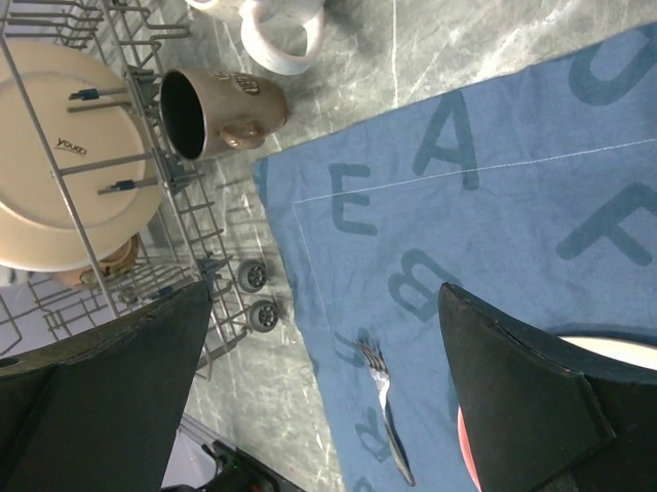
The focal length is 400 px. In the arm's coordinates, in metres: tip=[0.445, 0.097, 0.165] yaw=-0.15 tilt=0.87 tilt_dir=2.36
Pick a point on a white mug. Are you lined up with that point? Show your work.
White mug: pixel (279, 17)
Spot straight below the gripper: (490, 208)
Offset right in the picture ≈ -0.132 m
Offset up in the picture ≈ 0.108 m
Picture right, in the arm's axes = (cos(yaw), sin(yaw)) = (cos(-0.15), sin(-0.15)) = (0.989, -0.149)
Picture up, in the arm's axes = (-sin(yaw), cos(yaw)) = (0.149, 0.989)
Move = offset right × picture right + offset up × picture up = -0.132 × (0.989, -0.149) + 0.108 × (0.149, 0.989) = (-0.114, 0.126) m
Goal = tip + move = (0.445, 0.097) + (-0.114, 0.126) = (0.331, 0.223) m
Length of the move = √((-0.114)² + 0.126²) = 0.170 m
Lined up (within 0.02 m)? 0.170 ≥ 0.02, so no
